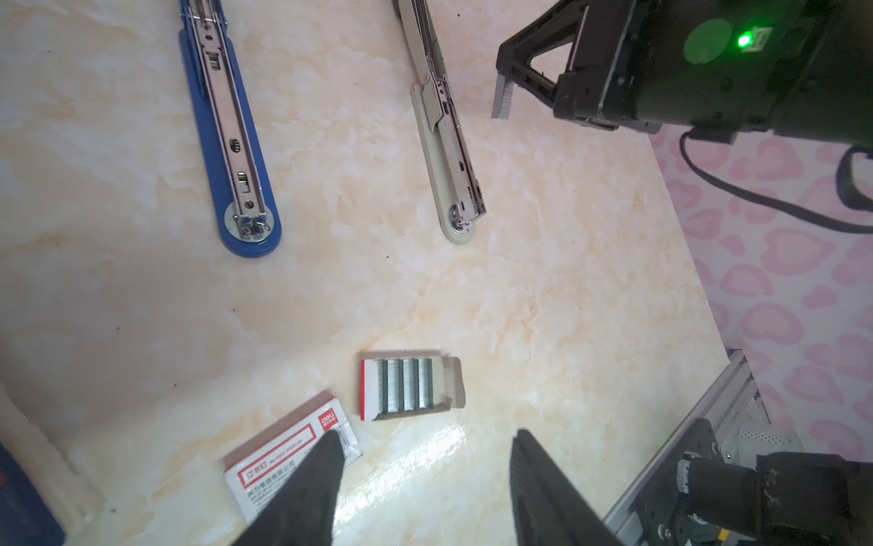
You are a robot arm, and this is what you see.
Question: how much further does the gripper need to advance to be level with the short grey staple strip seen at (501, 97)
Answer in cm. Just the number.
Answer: 20.5

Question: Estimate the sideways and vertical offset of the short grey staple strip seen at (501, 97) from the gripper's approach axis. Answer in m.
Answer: 0.063 to the right; 0.095 up

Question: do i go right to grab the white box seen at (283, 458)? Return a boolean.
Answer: False

